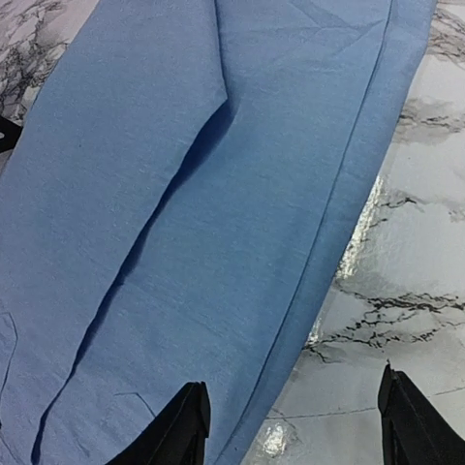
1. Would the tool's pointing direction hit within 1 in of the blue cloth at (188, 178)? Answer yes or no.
No.
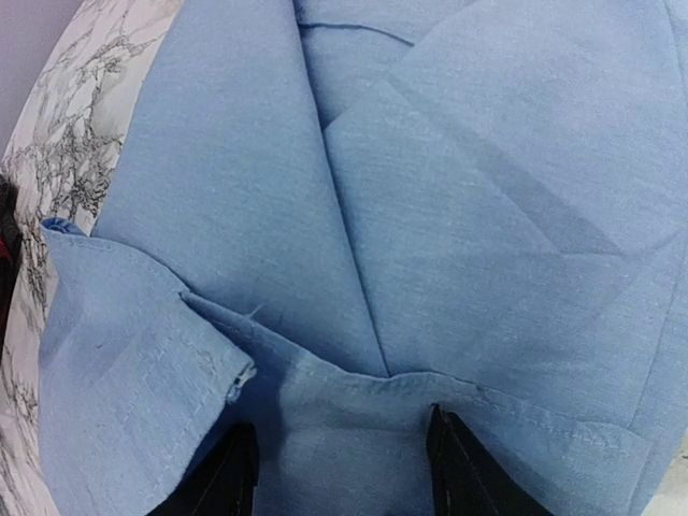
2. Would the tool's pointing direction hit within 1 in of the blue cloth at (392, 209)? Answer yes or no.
No.
